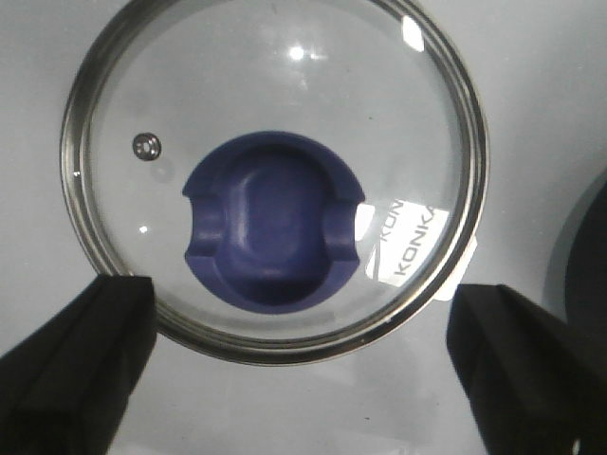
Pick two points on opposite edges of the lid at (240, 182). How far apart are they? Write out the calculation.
Actual span ≈ 17.3 cm
Edge pixels: (64, 182), (485, 182)
Span in pixels = 485 - 64 = 421 px
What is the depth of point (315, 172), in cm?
14.3
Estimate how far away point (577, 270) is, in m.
0.21
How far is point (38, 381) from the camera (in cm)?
7.1
